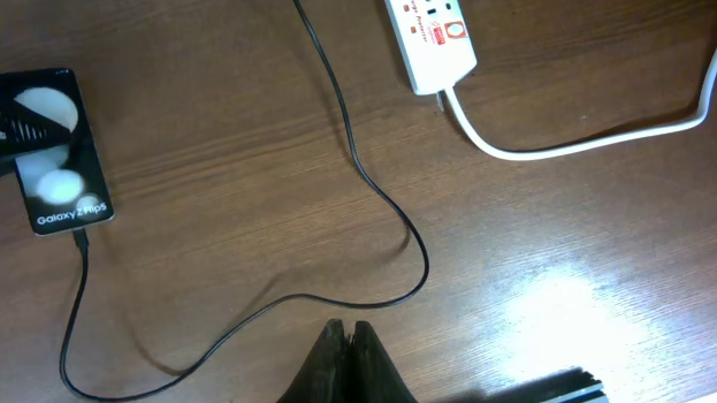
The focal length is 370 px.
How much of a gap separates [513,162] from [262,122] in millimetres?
265

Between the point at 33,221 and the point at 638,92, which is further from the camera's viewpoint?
the point at 638,92

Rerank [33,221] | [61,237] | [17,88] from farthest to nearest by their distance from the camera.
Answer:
1. [61,237]
2. [33,221]
3. [17,88]

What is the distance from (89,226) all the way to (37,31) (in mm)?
214

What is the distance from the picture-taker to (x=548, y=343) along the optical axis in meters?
0.390

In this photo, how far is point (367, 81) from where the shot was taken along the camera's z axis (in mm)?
391

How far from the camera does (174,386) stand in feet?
1.263

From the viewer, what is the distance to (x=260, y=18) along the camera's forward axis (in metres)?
0.391

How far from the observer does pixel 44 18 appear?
0.388 metres

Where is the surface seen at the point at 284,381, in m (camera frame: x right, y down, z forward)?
(-0.077, 0.188, 0.387)

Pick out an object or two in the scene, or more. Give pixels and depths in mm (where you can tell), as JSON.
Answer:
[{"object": "socket", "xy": [431, 29], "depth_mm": 365}, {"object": "thick white cord", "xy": [564, 150]}, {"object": "cable", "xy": [386, 196]}]

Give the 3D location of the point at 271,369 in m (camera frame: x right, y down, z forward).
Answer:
(-0.091, 0.175, 0.387)

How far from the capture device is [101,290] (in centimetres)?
38.5

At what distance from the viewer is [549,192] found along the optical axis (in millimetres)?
391

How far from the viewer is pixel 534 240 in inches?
15.39

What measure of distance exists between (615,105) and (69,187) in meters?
0.564

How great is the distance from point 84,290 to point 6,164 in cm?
14.3

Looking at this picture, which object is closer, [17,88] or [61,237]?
[17,88]
